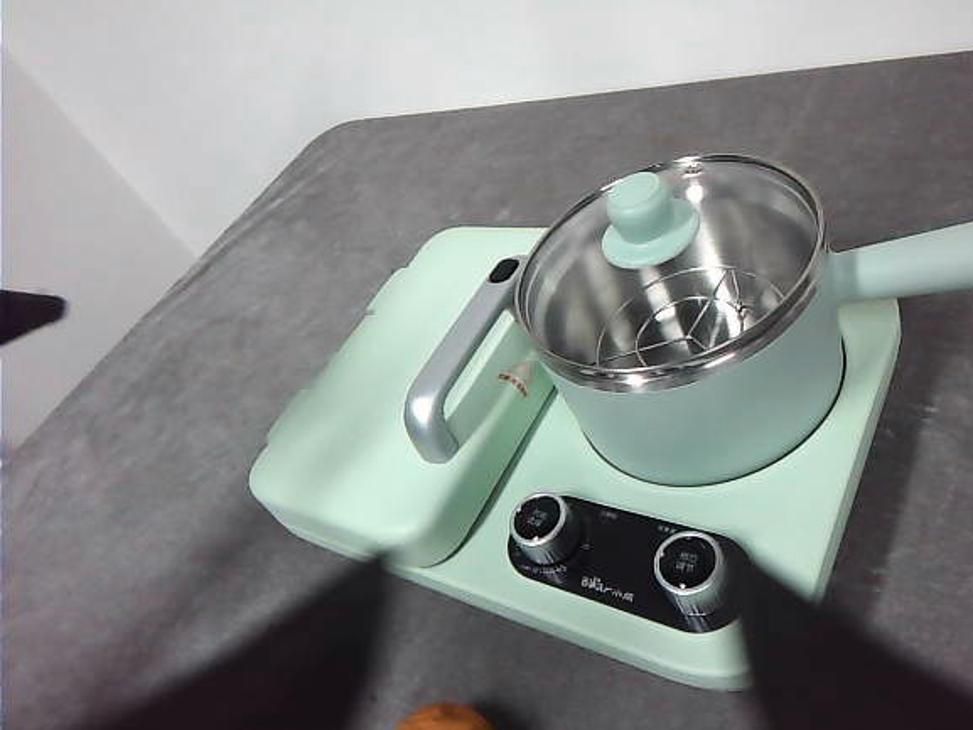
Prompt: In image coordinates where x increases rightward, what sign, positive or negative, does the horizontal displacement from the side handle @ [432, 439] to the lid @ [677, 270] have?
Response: positive

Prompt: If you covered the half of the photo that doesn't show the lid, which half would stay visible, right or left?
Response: right

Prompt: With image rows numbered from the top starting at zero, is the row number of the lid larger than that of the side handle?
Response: no

